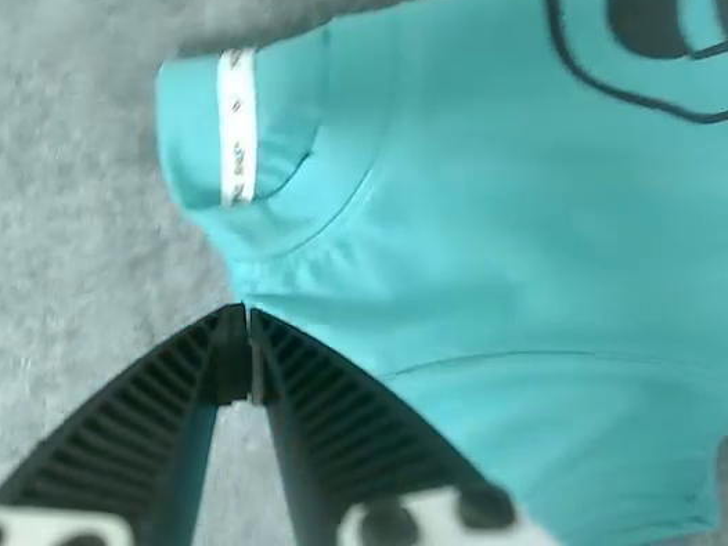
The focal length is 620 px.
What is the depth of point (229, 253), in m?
0.201
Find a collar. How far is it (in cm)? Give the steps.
Position in the image: (256, 152)
Endpoints: (266, 47), (315, 235)
Size in the image = √((315 − 266)² + (235 − 47)²) = 194 px
Physical size ≈ 6.0 cm
Depth = focal length × physical size ÷ size in the image = 620 × 6.0 ÷ 194 = 19.2 cm
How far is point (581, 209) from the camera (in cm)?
19.3
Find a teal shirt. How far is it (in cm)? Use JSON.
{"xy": [507, 228], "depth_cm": 19.5}
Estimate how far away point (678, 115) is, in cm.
18.7
